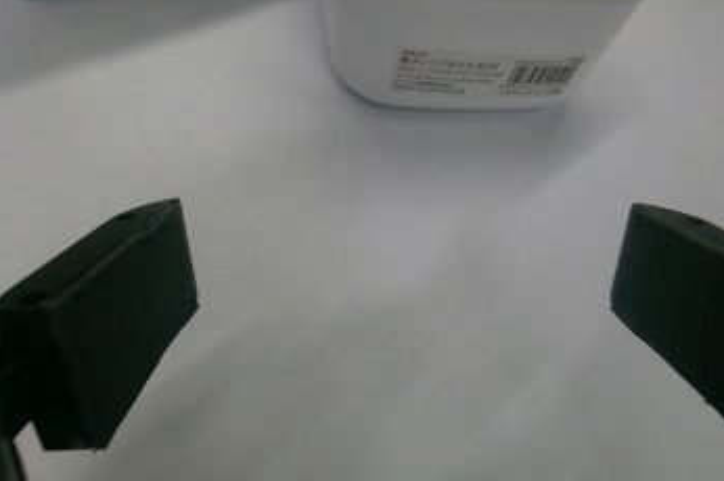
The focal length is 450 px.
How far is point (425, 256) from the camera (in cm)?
14.4
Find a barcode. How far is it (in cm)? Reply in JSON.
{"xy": [536, 74], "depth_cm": 16.0}
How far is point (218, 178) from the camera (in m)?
0.15
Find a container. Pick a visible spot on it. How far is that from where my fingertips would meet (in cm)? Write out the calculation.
Where the fingertips would meet: pixel (413, 256), depth ≈ 11.2 cm
Container: pixel (469, 44), depth ≈ 14.6 cm
Forward = object depth − fingertip depth = 14.6 − 11.2 = 3.4 cm
Right of the fingertips ≈ 2.2 cm
Down from the fingertips ≈ -6.6 cm
Total distance = √(forward² + right² + down²) = √(3.4² + 2.2² + (-6.6)²) = 7.7 cm
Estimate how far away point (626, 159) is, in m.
0.18
